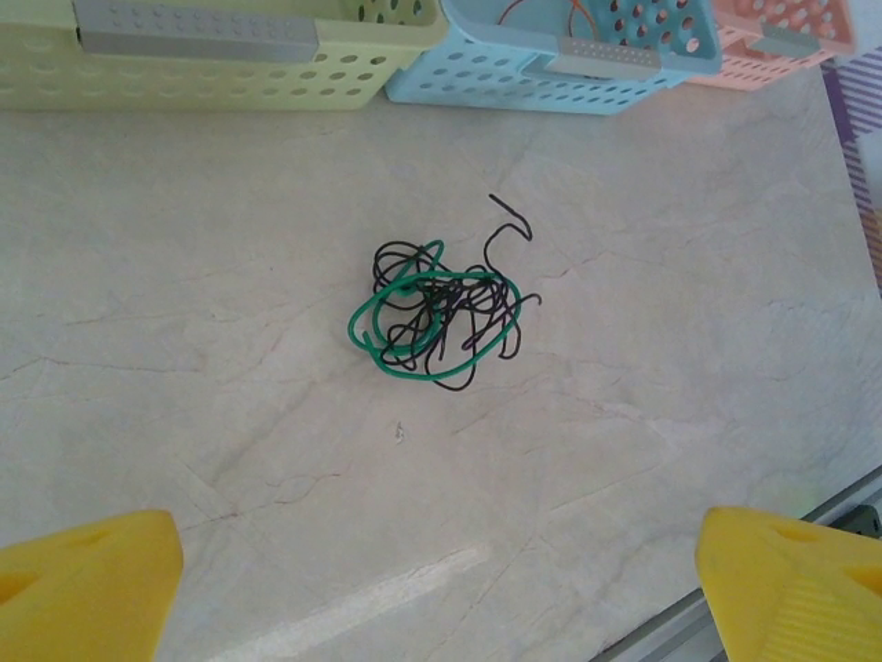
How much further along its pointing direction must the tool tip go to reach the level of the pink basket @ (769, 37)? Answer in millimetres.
359
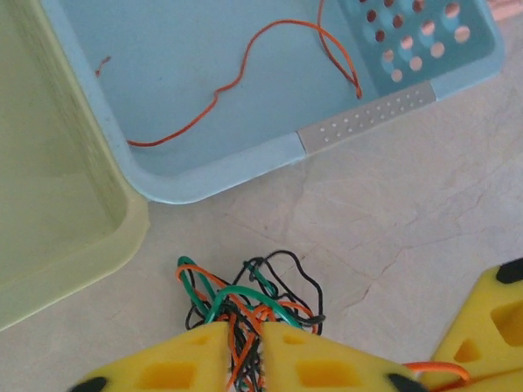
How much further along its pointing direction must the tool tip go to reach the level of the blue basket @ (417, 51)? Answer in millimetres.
171
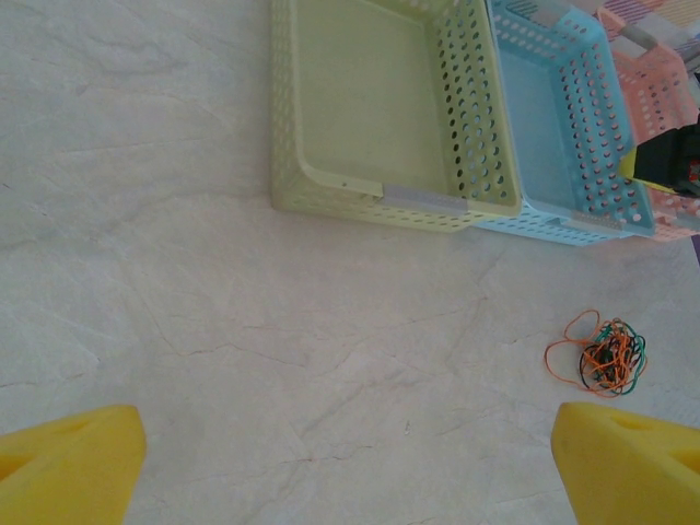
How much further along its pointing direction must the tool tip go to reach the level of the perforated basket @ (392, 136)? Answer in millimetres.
380
